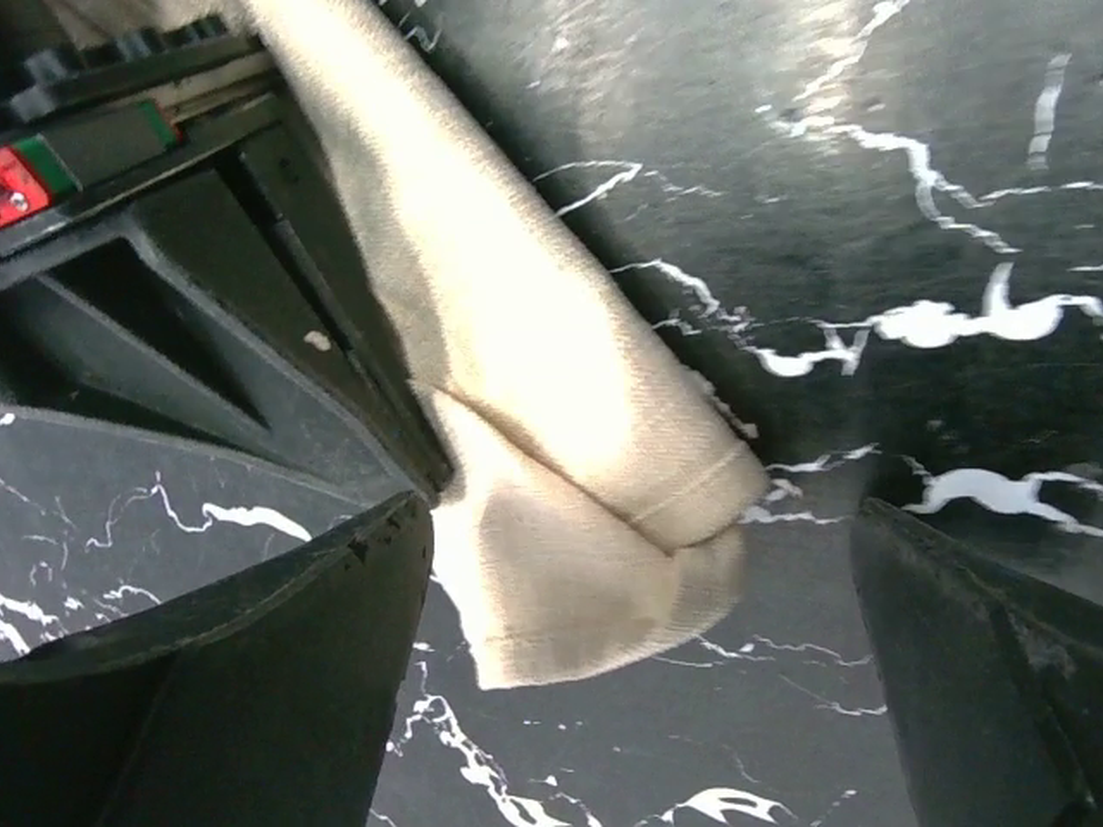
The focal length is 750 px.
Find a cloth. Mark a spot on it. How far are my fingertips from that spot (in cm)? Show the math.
Where the fingertips would meet: pixel (639, 509), depth ~ 14.9 cm
Cloth: pixel (592, 555), depth ~ 15.2 cm
Forward = object depth - fingertip depth = 15.2 - 14.9 = 0.3 cm
Right of the fingertips ~ -1.0 cm
Down from the fingertips ~ 1.0 cm
Distance = sqrt(forward**2 + right**2 + down**2) = sqrt(0.3**2 + (-1.0)**2 + 1.0**2) = 1.4 cm
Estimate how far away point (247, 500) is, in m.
0.234
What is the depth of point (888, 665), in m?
0.128
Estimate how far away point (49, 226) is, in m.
0.101
